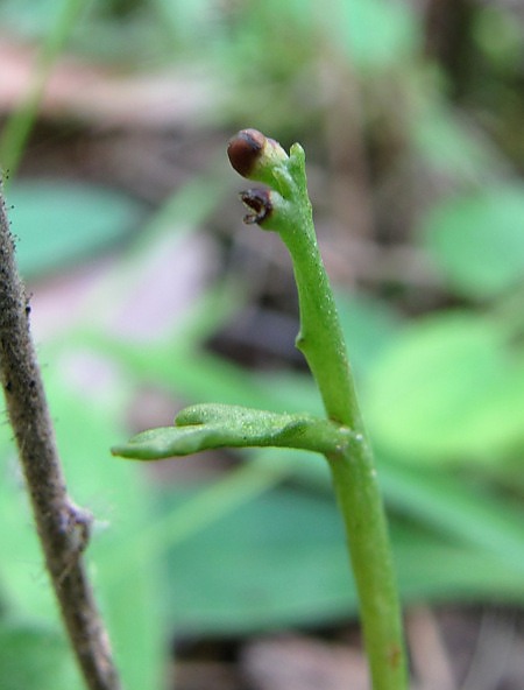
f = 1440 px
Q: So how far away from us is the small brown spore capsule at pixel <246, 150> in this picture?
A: About 3.3 cm
